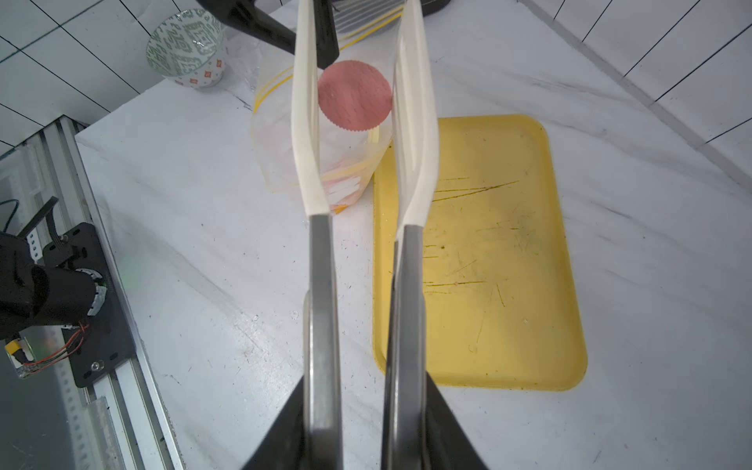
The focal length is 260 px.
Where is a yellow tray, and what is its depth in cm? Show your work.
Location: (502, 314)
Edge pixels: (496, 116), (508, 387)
Size in pixels = sqrt((508 - 496)^2 + (387 - 116)^2) = 271 px
True size: about 30.8 cm
Distance from the camera = focal length * true size / size in pixels = 260 * 30.8 / 271 = 29.5 cm
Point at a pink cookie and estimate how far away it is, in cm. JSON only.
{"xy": [364, 113], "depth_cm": 13.2}
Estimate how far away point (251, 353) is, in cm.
31.4
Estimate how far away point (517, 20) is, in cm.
40.0
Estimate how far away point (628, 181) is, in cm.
32.3
